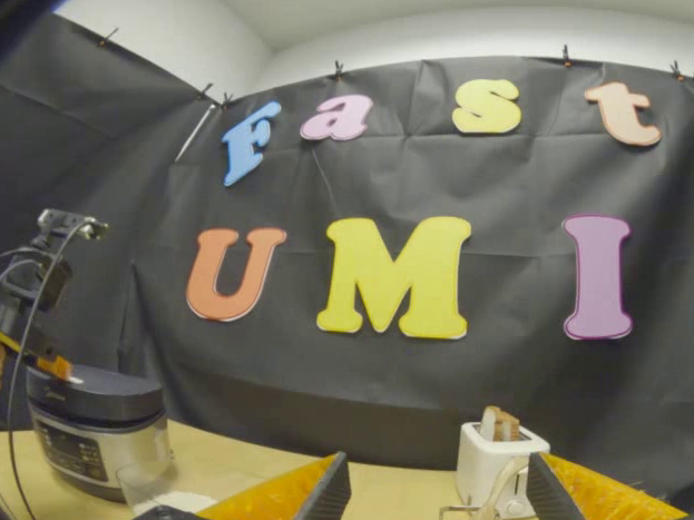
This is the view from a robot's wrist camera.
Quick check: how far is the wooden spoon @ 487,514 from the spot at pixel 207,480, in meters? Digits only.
0.527

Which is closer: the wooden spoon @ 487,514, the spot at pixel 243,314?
wooden spoon @ 487,514

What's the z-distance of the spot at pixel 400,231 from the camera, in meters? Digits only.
0.867

